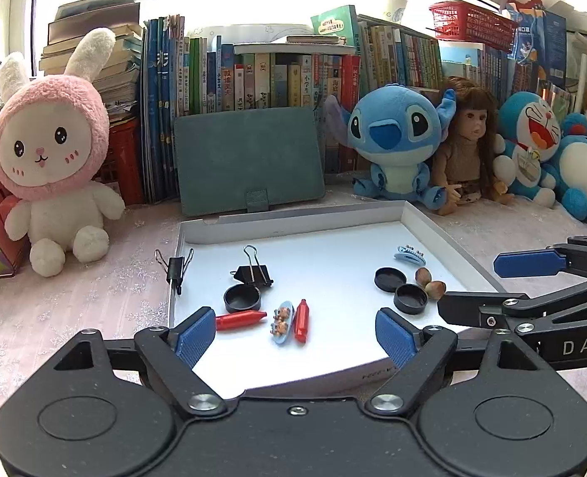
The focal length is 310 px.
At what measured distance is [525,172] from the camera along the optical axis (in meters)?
0.498

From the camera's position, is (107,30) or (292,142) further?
(292,142)

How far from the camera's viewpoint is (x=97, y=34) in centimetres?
27.4

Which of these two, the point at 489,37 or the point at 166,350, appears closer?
the point at 166,350

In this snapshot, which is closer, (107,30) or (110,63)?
(107,30)

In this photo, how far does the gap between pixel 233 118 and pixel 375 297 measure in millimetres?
317

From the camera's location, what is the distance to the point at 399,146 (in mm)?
413

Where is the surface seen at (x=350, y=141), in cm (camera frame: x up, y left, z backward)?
(15.7, -9.1, -48.2)

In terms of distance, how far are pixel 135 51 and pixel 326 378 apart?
19.25 inches

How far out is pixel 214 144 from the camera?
42.3 centimetres

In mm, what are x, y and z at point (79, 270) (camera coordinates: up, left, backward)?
(-38, 257, -309)

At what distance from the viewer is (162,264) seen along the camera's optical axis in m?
0.330

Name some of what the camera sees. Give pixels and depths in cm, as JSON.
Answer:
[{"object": "blue Stitch plush", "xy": [395, 139], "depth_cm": 40.8}, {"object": "pink rabbit plush", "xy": [52, 161], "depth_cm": 26.1}, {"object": "black cap", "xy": [241, 298], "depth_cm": 27.9}, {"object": "black binder clip", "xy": [254, 272], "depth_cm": 29.6}, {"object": "white tray", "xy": [440, 235], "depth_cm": 34.9}, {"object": "doll", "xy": [466, 149], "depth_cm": 47.6}]

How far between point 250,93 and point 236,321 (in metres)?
0.371

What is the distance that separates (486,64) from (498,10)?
0.347 meters

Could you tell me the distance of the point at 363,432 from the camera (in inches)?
2.00

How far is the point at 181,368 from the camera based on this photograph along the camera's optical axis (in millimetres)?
73

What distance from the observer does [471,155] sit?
0.484m
